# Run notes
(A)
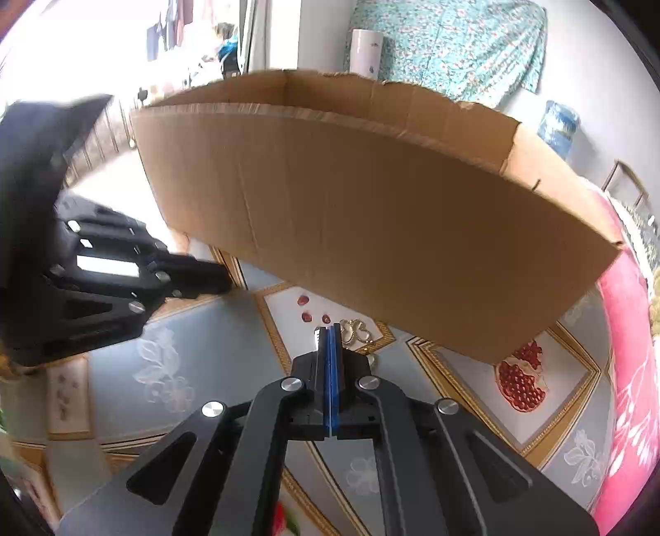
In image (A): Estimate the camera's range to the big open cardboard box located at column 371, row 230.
approx. 98 mm
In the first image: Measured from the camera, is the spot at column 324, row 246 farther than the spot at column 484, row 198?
yes
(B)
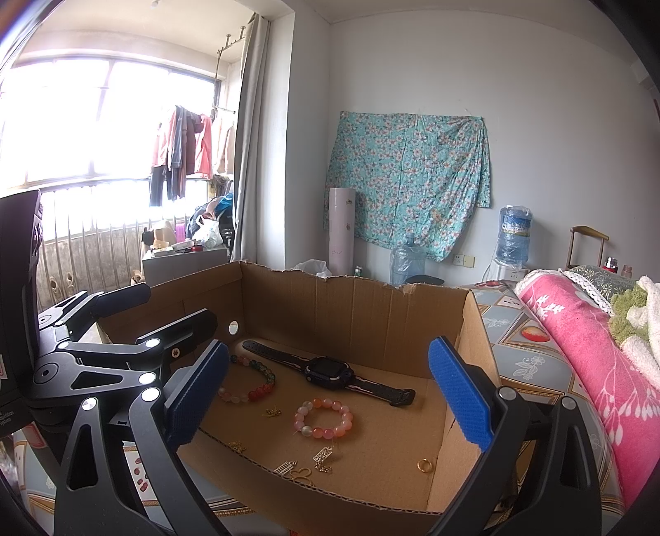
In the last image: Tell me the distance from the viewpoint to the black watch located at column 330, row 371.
approx. 311 mm
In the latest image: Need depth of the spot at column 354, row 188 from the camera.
approx. 2471 mm
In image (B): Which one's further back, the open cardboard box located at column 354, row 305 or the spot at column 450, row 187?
the spot at column 450, row 187
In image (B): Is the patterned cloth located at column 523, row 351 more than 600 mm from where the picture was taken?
no
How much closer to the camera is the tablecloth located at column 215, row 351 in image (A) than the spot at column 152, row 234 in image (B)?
1573 mm
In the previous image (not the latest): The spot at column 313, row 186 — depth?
approx. 94 mm
